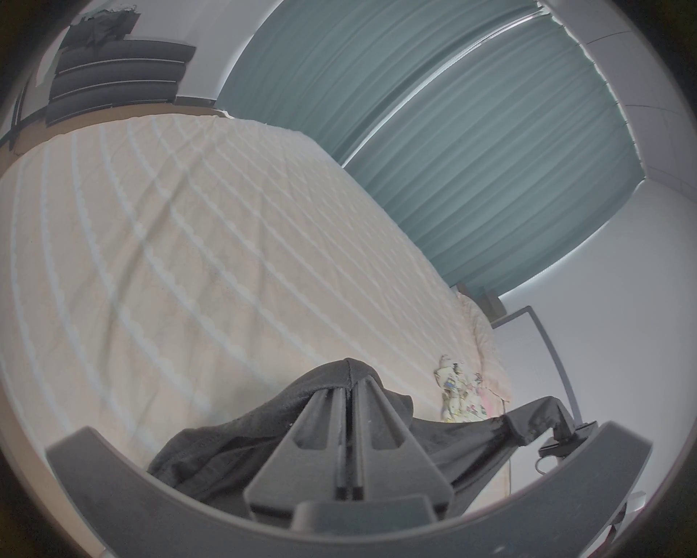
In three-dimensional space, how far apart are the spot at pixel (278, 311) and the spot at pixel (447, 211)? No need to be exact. 1.46 m
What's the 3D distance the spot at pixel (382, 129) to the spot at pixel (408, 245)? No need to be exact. 0.89 m
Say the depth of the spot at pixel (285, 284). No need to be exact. 0.34 m
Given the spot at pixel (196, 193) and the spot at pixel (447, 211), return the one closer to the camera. the spot at pixel (196, 193)
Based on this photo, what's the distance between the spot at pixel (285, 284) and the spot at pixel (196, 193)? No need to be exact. 0.26 m
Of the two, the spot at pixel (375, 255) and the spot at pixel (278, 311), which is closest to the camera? the spot at pixel (278, 311)
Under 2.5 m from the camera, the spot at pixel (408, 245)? yes
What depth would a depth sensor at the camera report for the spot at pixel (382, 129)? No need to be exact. 1.12 m
